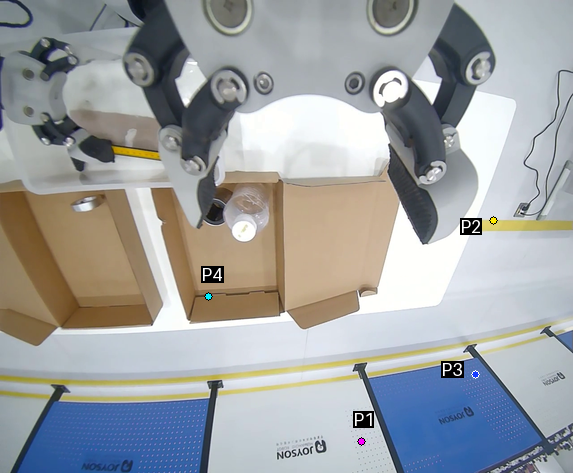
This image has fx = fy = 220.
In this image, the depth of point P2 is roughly 1.55 m.
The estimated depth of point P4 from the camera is 0.53 m.
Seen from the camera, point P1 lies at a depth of 1.71 m.
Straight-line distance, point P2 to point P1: 2.09 m.
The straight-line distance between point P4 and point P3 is 3.13 m.
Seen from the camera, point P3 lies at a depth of 2.25 m.
